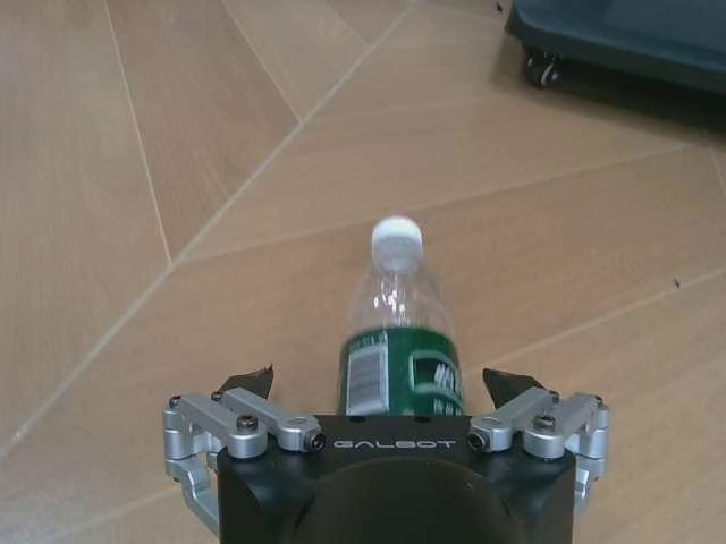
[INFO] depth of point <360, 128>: 42.7 cm
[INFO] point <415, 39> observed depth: 58.3 cm
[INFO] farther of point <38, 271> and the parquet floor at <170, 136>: the parquet floor at <170, 136>
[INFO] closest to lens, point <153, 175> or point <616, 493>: point <616, 493>
